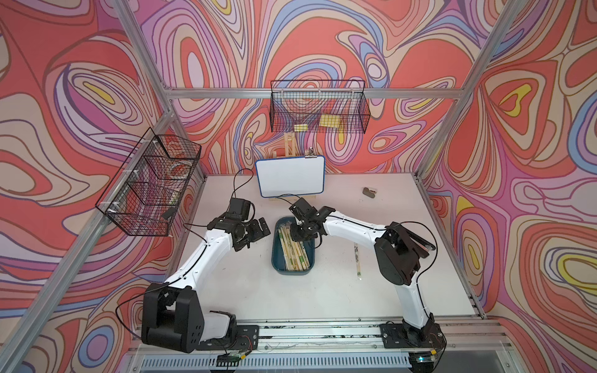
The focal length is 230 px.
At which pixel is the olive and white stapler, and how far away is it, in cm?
(366, 191), 112.8 cm
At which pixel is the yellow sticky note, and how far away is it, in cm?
(328, 120), 91.2 cm
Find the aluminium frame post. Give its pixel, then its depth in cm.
(442, 134), 104.9 cm
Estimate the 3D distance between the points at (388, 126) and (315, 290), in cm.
79.5
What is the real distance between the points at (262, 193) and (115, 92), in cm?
61.7
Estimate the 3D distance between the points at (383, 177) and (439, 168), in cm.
26.5
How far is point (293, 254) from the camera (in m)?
0.914
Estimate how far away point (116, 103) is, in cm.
69.1
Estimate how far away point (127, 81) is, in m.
0.742
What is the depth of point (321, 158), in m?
0.971
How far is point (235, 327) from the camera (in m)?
0.683
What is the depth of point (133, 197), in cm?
71.8
